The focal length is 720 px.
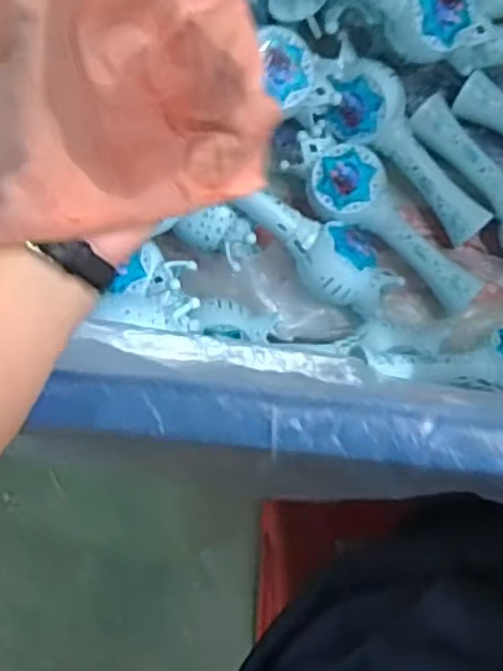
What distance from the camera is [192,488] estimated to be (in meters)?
1.077

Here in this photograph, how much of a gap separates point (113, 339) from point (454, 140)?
0.456 metres

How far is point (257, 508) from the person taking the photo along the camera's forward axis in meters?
1.037

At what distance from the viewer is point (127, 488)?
109.9cm

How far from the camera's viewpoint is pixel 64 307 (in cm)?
33.1

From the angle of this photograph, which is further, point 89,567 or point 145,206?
point 89,567

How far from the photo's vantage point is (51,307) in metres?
0.328

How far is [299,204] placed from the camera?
0.764m

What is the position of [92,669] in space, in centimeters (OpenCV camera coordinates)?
(-24.7, 52.0, 109.7)

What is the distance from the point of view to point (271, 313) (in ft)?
2.339

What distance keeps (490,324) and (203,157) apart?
44.8cm

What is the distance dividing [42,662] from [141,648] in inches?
5.98

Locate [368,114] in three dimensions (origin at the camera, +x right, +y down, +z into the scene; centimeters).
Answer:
(11.5, -21.1, 70.7)

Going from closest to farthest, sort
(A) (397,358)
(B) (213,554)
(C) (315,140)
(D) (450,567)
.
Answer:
(D) (450,567) < (A) (397,358) < (C) (315,140) < (B) (213,554)

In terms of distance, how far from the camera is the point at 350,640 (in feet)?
1.540

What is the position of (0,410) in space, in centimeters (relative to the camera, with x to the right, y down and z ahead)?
(-11.2, 3.5, 33.3)

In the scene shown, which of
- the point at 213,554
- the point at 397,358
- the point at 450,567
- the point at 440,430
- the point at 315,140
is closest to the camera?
the point at 440,430

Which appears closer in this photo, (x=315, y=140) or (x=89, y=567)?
(x=315, y=140)

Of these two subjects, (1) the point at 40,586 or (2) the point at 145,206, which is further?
(1) the point at 40,586

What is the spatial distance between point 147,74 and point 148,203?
0.067 meters

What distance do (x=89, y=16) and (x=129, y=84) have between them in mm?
33

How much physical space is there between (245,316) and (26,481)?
1.815 ft

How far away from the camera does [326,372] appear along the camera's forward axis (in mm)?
469
